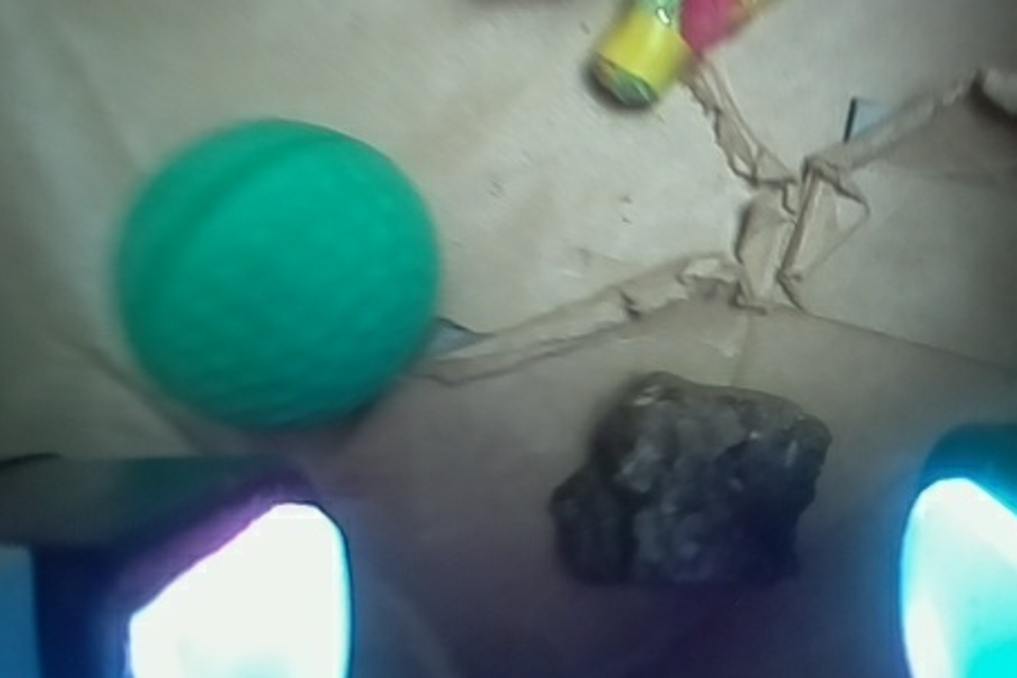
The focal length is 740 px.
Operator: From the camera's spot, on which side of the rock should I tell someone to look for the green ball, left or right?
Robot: left
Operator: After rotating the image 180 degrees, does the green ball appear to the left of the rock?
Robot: no
